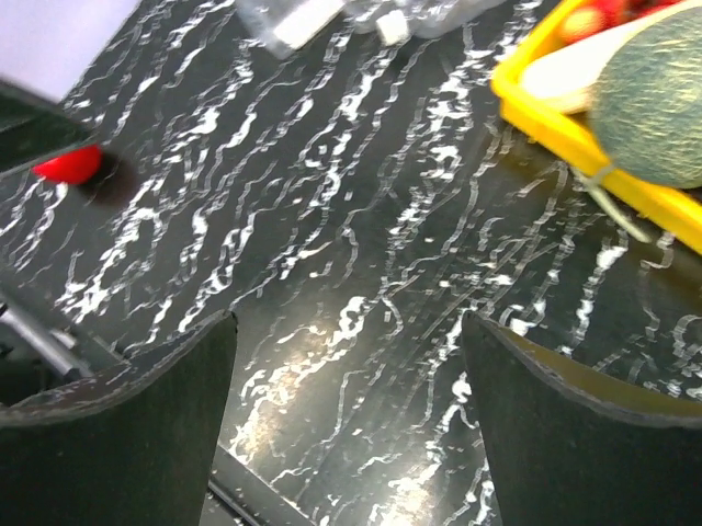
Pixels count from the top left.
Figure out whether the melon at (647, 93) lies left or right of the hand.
right
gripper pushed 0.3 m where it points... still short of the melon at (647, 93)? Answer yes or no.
no
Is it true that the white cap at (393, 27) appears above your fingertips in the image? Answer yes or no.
yes
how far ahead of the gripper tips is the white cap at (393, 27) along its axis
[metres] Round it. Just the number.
0.43
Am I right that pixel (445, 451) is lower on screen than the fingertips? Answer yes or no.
yes
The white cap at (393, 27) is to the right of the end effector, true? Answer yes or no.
yes
